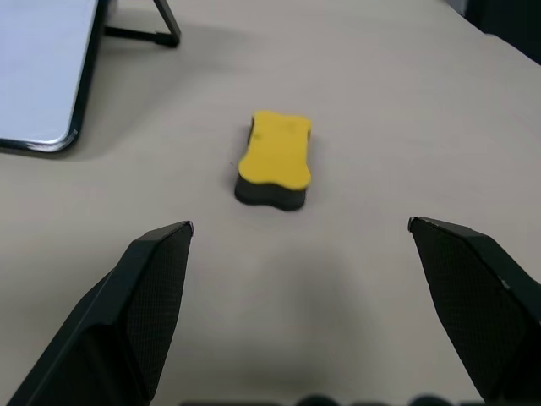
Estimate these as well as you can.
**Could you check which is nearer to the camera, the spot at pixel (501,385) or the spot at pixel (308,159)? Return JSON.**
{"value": "spot at pixel (501,385)"}

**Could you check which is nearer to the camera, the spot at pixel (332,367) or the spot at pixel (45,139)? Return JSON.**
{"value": "spot at pixel (332,367)"}

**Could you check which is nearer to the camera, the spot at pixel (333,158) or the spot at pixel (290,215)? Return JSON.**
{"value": "spot at pixel (290,215)"}

